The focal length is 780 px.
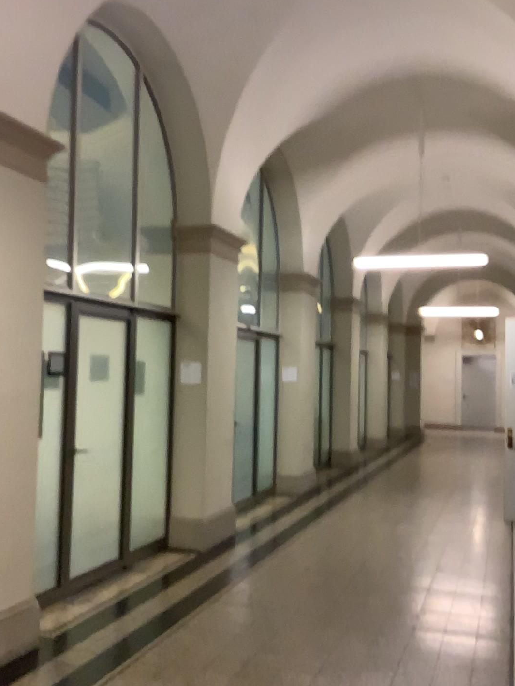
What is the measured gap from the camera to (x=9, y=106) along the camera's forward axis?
439cm

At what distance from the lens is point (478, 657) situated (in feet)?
14.4

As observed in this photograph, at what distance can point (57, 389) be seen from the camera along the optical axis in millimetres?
4863

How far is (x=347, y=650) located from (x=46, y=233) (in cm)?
308

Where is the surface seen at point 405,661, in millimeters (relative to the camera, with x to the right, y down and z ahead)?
(824, 1774, 4371)

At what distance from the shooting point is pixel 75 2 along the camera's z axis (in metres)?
4.68

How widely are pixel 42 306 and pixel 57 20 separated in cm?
171

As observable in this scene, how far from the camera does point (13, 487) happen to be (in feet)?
14.5

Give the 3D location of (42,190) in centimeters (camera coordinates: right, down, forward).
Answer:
(-132, -94, 477)

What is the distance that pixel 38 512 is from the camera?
4.80m

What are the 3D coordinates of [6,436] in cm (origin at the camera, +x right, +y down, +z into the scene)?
(-141, 53, 435)

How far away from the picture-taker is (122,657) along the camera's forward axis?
13.8 ft

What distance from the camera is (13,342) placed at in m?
4.41

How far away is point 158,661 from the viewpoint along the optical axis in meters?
4.20
